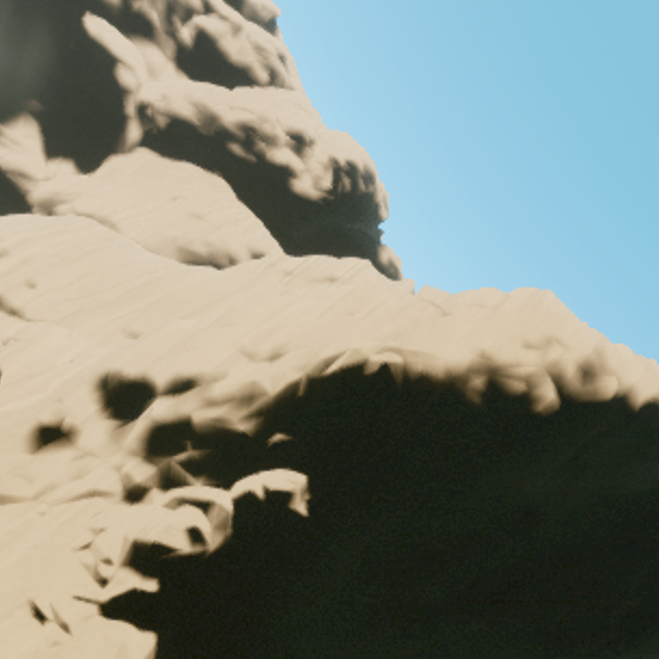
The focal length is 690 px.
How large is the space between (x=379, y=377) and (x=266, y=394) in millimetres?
3529

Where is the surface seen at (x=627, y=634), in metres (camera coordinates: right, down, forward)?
(8.71, 8.68, 20.32)

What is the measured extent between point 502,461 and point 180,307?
21208 millimetres

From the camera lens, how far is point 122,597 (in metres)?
20.1

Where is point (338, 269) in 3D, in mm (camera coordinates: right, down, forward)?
(823, -4195, 46489)

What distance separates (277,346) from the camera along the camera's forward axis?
23.1 metres

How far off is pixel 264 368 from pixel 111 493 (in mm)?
5691

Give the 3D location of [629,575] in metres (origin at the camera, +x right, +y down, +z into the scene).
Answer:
(9.30, 7.46, 21.33)

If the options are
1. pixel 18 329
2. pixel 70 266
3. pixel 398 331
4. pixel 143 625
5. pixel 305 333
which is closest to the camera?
pixel 143 625

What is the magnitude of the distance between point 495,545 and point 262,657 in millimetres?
7405

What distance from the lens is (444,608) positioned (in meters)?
21.9

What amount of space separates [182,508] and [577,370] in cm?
1263

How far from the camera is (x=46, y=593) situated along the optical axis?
19.8 metres

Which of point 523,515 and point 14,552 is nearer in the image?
point 14,552

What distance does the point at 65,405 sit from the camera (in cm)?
2555

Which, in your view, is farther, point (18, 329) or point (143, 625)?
point (18, 329)

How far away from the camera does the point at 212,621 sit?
20.6m

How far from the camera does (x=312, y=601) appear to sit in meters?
20.7

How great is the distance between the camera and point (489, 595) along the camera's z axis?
2101cm

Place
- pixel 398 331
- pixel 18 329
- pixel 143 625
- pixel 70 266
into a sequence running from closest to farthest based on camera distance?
pixel 143 625 → pixel 398 331 → pixel 18 329 → pixel 70 266

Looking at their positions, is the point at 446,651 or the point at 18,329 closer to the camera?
the point at 446,651

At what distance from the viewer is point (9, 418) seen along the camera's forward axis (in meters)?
25.1

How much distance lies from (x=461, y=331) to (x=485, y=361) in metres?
1.39
